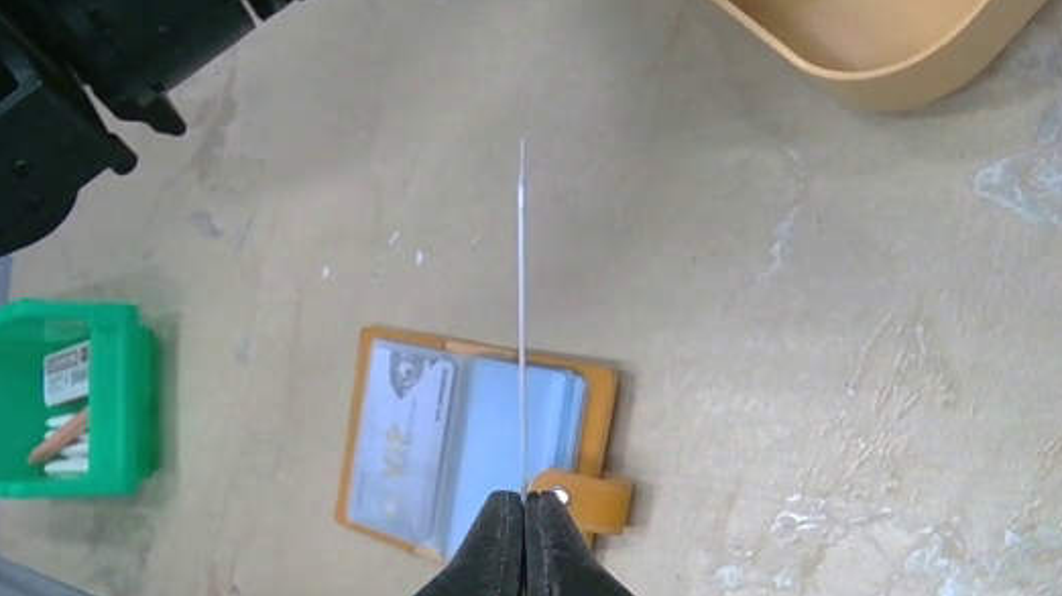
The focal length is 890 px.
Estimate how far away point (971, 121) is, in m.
0.287
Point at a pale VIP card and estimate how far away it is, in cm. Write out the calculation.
Location: (411, 373)
Endpoints: (390, 533), (413, 349)
Size in pixels = sqrt((413 - 390)**2 + (533 - 349)**2) = 185 px
Actual size ~ 9.0 cm
Depth = focal length * actual size / size in pixels = 890 * 9.0 / 185 = 43.3 cm
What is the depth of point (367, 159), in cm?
46.5
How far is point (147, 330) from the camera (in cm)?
57.9
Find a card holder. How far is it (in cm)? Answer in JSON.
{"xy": [430, 454], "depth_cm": 41.7}
